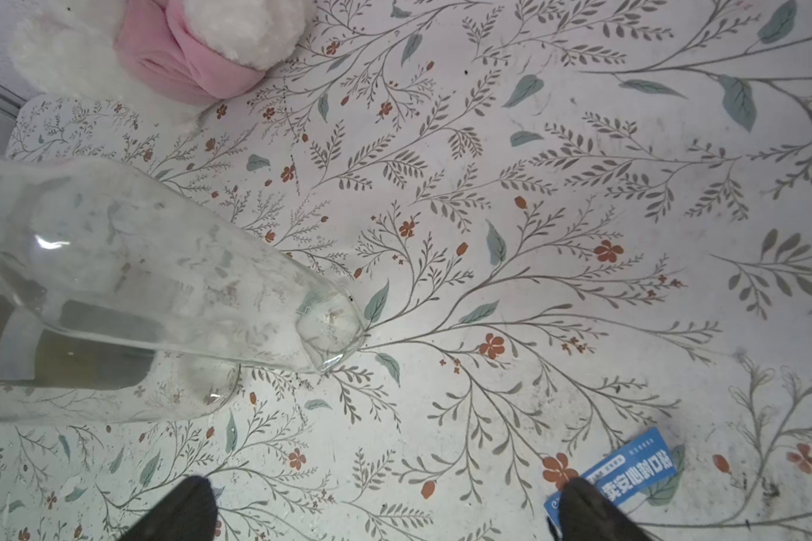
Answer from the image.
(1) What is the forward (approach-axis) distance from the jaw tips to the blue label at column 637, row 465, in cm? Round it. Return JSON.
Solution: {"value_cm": 9}
